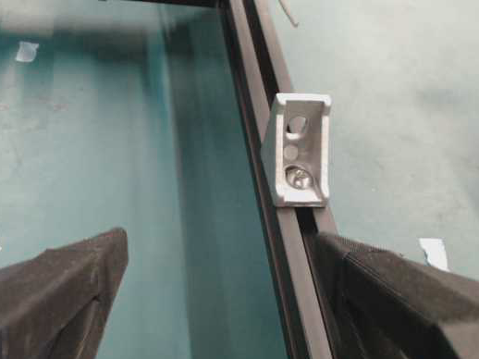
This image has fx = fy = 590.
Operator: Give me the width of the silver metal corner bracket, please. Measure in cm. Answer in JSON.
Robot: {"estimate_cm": 2.3}
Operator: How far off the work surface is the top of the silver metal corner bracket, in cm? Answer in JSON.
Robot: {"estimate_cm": 6.5}
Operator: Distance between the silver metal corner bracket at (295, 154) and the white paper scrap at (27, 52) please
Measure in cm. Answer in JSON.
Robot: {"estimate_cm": 16.5}
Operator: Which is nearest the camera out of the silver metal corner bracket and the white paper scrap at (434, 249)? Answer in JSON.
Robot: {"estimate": "silver metal corner bracket"}
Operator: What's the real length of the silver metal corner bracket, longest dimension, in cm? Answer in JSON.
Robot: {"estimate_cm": 3.7}
